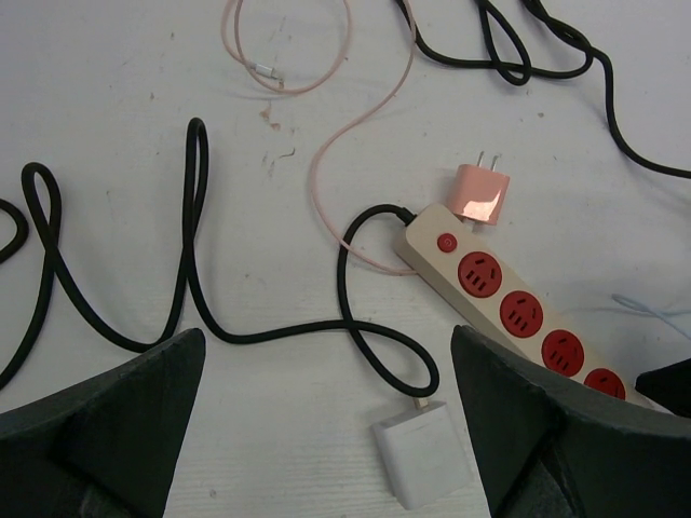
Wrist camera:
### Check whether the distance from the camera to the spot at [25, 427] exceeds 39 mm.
Yep

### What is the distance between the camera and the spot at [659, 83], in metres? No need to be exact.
0.46 m

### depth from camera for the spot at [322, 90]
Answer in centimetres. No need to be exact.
38 cm

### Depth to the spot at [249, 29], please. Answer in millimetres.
377 mm

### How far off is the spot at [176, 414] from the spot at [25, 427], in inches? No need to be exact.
2 in

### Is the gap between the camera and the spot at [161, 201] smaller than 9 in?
Nope

